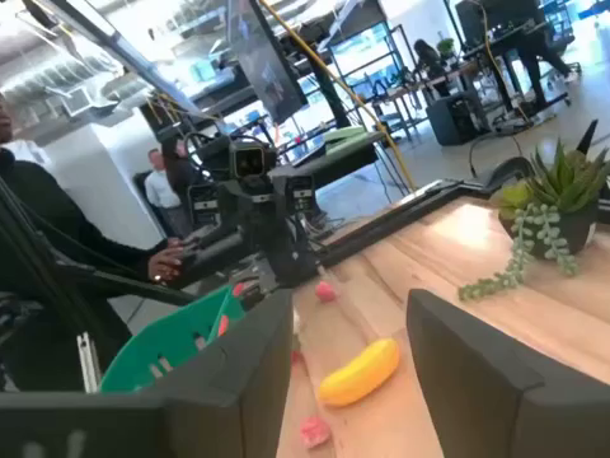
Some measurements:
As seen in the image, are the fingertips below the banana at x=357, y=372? No.
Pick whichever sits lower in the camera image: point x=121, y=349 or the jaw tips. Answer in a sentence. Point x=121, y=349 is lower in the camera image.
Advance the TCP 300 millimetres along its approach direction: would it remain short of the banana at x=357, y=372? No
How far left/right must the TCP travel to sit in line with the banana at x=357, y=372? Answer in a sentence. The lateral move that lines the hand up with the banana at x=357, y=372 is 28 millimetres right.
